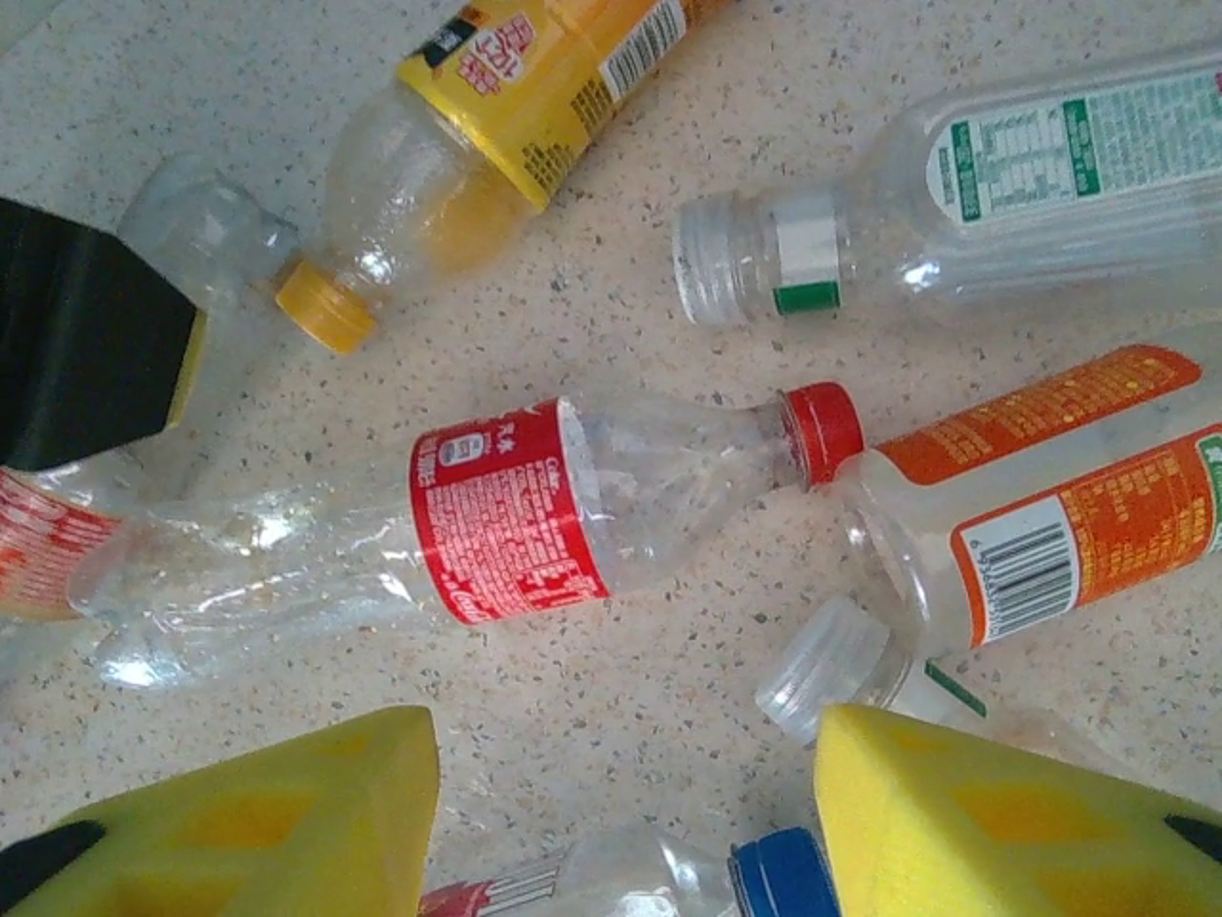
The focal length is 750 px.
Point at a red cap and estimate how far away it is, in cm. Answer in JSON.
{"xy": [821, 419], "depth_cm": 21.4}
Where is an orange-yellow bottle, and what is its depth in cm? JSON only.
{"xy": [464, 148], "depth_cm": 22.2}
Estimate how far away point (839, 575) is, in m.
0.240
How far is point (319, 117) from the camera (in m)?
0.301
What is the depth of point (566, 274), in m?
0.271
